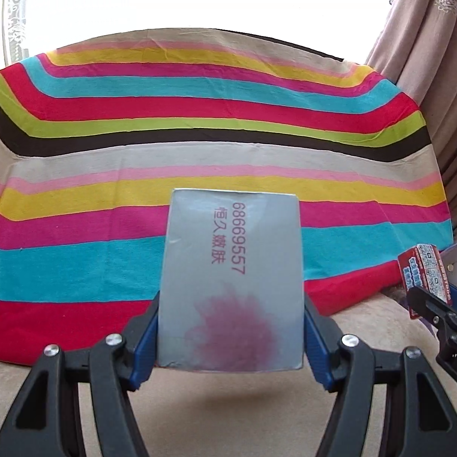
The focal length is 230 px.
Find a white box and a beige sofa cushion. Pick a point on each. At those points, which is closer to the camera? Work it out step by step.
White box: pixel (232, 304), depth ≈ 9.6 cm
Beige sofa cushion: pixel (222, 431), depth ≈ 12.9 cm
Comparison: 9.6 < 12.9
Answer: white box
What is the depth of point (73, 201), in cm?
22.5
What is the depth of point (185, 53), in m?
0.388
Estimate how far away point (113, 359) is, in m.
0.066
